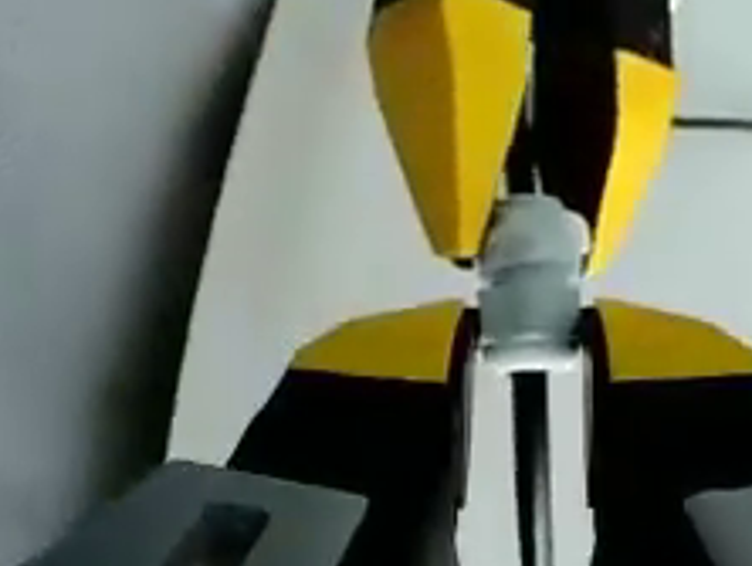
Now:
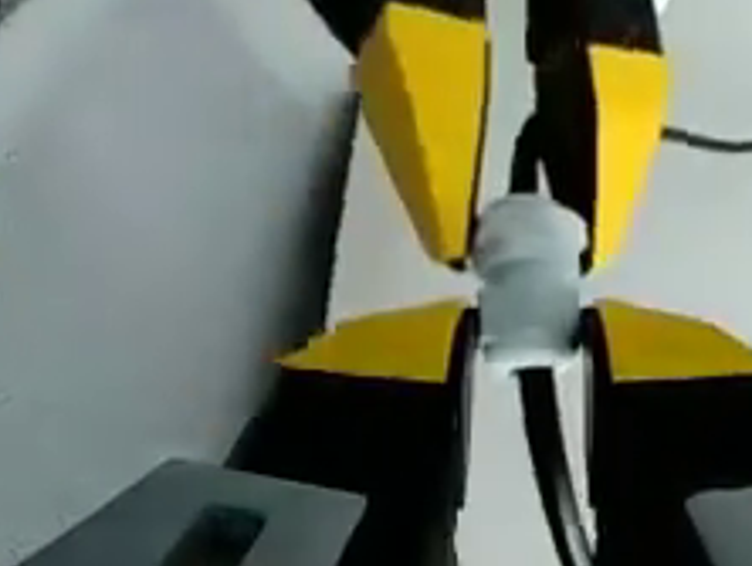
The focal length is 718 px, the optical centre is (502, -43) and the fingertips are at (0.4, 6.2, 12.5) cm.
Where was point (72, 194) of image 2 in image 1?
out of view
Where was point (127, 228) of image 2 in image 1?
[17, 99]
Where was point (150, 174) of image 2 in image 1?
[50, 41]
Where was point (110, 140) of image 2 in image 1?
out of view
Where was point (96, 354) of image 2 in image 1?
out of view
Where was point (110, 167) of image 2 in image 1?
[10, 27]
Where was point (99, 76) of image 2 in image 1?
out of view
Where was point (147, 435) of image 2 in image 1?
[11, 334]
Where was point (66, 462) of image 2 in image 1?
out of view
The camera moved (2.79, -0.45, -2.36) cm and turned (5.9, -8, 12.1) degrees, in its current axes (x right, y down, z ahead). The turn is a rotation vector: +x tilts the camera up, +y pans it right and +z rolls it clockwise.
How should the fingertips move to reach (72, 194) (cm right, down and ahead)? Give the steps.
Match in image 1: out of view, so can't triangulate
Depth ≈ 24.9 cm
Right of the camera ≈ -17.9 cm
Down from the camera ≈ 9.9 cm
Offset = (right, down, depth) − fingertips = (-17.9, 9.9, 24.9) − (0.4, 6.2, 12.5) = (-18.3, 3.7, 12.4) cm
Between the fingers? no
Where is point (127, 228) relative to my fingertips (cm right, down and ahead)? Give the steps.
Match in image 1: (17, 99)
Lens distortion: too large to triangulate
Depth ≈ 26.9 cm
Right of the camera ≈ -16.5 cm
Down from the camera ≈ 11.9 cm
Offset = (right, down, depth) − fingertips = (-16.5, 11.9, 26.9) − (0.4, 6.2, 12.5) = (-16.9, 5.7, 14.4) cm
Between the fingers? no
